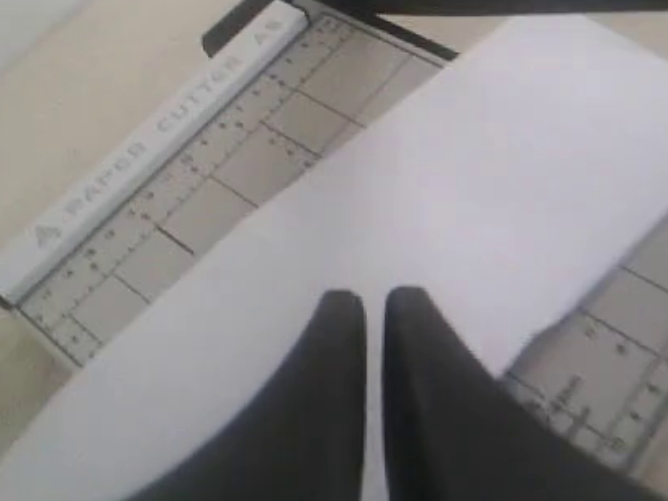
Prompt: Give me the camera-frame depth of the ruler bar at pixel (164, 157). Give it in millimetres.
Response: 317 mm

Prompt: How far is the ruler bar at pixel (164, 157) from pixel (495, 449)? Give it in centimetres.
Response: 26.0 cm

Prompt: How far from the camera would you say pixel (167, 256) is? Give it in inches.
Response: 11.8 in

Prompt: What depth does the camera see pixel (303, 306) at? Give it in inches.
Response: 10.6 in

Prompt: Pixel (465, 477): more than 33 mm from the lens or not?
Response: Yes

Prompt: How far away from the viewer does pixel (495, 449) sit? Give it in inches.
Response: 3.0 in

